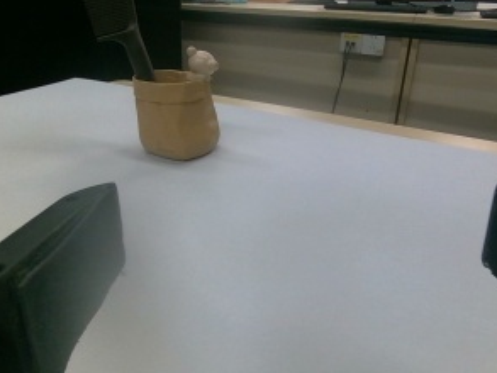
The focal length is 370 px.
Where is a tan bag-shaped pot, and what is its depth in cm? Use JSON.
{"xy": [178, 124], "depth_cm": 35.5}
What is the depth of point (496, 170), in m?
0.363
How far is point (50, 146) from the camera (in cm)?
39.9
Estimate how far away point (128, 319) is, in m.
0.196
